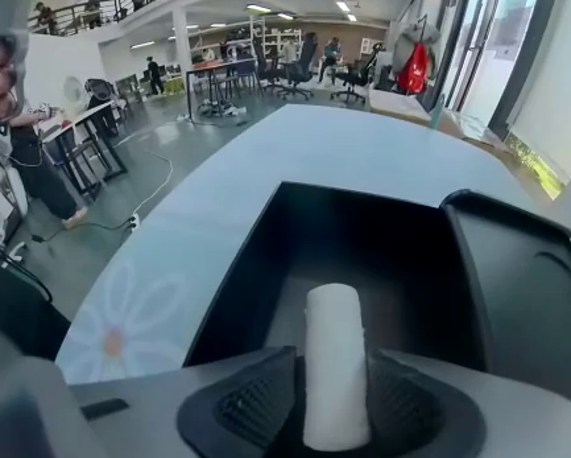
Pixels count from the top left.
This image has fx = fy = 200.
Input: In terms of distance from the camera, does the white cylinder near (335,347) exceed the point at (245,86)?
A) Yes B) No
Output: B
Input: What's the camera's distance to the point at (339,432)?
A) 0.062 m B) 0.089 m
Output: A
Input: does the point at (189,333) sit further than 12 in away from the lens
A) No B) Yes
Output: A
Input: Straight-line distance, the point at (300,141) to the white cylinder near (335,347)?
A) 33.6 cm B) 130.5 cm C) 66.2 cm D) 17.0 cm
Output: A
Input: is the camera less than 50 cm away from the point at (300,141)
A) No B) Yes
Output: B
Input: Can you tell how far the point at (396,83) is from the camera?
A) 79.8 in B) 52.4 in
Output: A
